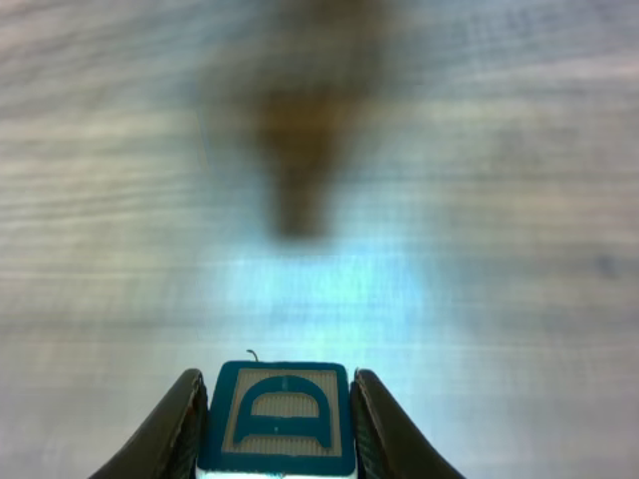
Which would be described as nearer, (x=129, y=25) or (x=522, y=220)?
(x=129, y=25)

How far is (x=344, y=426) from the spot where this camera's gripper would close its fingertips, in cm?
1.7

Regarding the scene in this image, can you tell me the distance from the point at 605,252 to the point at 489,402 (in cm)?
7.4

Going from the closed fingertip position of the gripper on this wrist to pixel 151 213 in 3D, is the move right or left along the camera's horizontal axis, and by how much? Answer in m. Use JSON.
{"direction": "left", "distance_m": 0.043}

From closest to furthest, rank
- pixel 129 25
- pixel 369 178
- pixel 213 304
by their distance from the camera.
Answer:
1. pixel 129 25
2. pixel 369 178
3. pixel 213 304

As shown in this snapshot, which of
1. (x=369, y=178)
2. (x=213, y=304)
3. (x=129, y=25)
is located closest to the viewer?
(x=129, y=25)

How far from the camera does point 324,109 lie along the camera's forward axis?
0.115 metres

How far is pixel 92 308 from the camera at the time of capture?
0.153 metres

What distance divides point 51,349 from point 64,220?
0.066 metres

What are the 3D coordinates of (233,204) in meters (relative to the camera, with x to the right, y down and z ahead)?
(-0.026, -0.011, 0.130)

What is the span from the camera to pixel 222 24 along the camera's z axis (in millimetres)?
103

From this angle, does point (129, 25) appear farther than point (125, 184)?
No

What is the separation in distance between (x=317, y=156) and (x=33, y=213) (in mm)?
94

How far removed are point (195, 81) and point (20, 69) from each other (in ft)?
0.158

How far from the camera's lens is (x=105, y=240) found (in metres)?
0.137

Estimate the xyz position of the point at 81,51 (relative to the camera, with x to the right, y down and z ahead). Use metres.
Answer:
(-0.062, -0.049, 0.106)

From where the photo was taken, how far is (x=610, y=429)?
0.182m

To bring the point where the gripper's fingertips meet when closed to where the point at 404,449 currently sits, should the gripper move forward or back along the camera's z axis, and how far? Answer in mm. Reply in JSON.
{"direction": "back", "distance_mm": 31}

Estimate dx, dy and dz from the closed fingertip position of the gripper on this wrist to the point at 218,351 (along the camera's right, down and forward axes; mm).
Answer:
(-29, 9, 69)

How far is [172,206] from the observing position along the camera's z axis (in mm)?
130

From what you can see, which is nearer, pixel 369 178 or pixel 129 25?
pixel 129 25

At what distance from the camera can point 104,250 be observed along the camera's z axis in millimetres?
139

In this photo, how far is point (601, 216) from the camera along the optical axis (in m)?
0.131

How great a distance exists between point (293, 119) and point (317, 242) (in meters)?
0.040

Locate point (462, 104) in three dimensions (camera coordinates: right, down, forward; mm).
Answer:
(36, -35, 114)

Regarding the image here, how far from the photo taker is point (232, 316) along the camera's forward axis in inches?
6.05

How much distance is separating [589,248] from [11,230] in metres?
0.184
